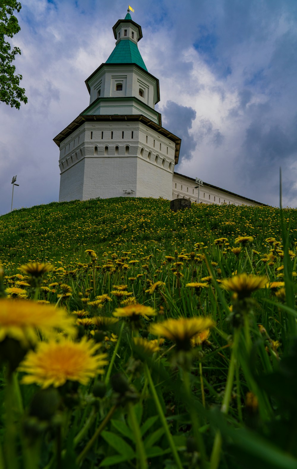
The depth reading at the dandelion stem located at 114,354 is 293 millimetres.
